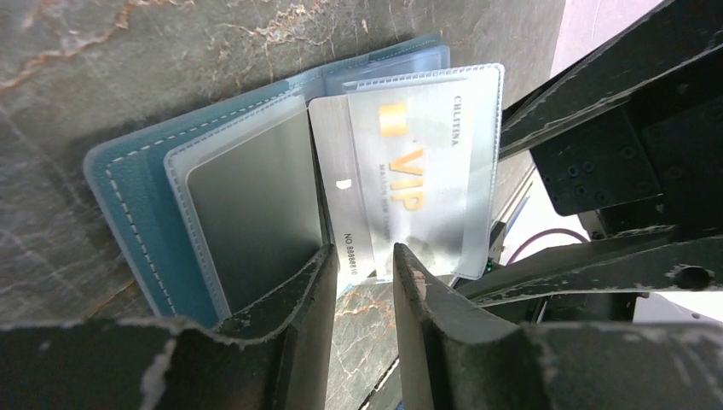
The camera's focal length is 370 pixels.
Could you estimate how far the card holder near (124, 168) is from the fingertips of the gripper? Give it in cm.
approximately 9.1 cm
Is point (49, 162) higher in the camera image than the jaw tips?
yes
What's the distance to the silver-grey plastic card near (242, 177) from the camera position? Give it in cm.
approximately 10.3 cm
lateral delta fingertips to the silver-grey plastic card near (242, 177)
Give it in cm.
3.3 cm to the left
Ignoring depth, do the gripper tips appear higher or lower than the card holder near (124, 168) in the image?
lower
